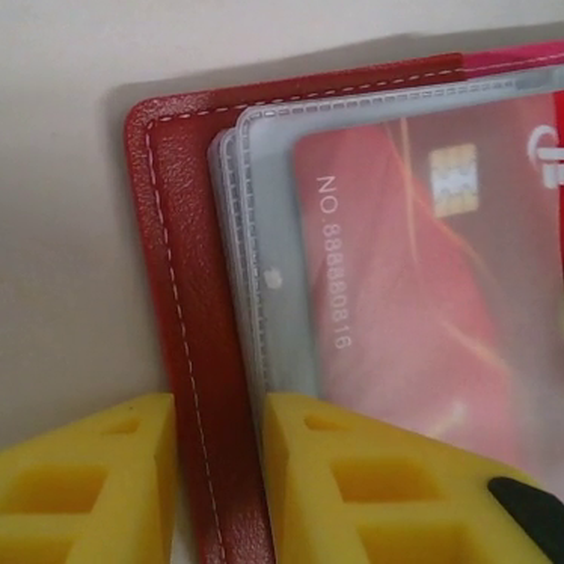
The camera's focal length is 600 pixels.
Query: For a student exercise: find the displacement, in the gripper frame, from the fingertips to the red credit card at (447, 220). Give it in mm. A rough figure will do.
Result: Right 34 millimeters / up 31 millimeters / forward 9 millimeters.
